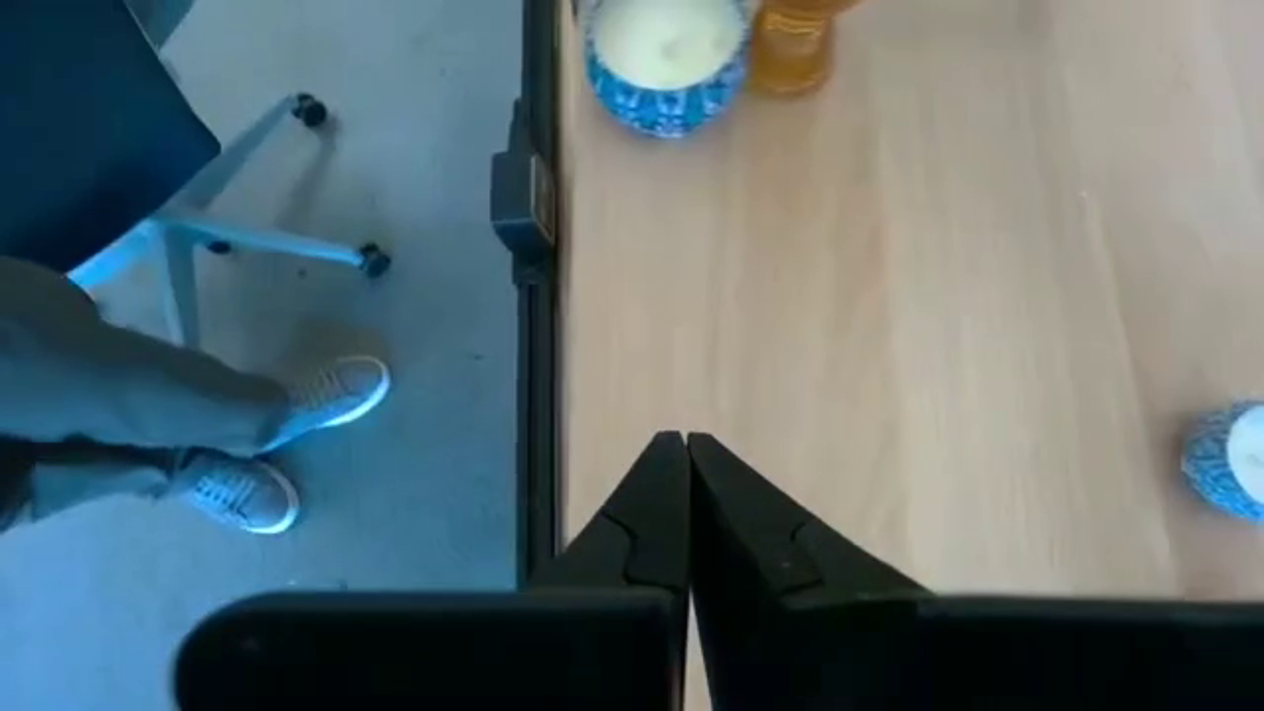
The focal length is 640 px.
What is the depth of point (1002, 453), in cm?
22.3
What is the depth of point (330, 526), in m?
1.150
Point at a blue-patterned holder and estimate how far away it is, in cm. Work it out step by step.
Location: (1205, 457)
Opposite edges: (1222, 411), (1222, 508)
Apparent size = 508 − 411 = 97 px
Real size ≈ 5.0 cm
Depth = focal length × real size ÷ apparent size = 640 × 5.0 ÷ 97 = 33.0 cm
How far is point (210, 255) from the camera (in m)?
1.264
